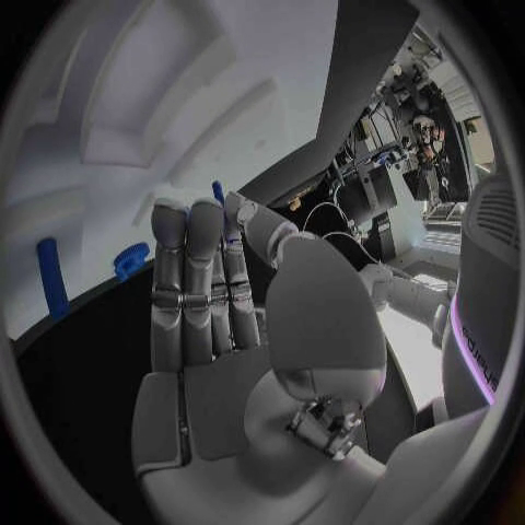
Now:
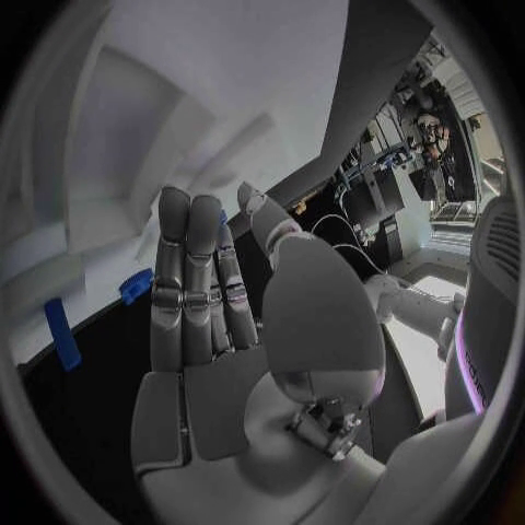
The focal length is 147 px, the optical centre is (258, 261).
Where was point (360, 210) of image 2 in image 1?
[354, 206]
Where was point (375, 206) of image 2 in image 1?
[369, 203]
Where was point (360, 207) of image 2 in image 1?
[354, 203]
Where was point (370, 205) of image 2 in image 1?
[363, 202]
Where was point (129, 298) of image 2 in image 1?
[123, 274]
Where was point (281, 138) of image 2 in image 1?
[280, 110]
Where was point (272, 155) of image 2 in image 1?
[271, 128]
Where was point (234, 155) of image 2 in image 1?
[237, 118]
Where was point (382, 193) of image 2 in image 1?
[375, 190]
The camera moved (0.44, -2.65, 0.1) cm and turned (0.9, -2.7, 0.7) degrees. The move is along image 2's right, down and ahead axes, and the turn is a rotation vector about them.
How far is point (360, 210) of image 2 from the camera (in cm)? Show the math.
Match in image 1: (354, 206)
Lens distortion: too large to triangulate
Estimated depth ≈ 102.0 cm
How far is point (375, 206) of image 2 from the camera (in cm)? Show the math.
Match in image 1: (369, 203)
Lens distortion: too large to triangulate
Estimated depth ≈ 93.5 cm
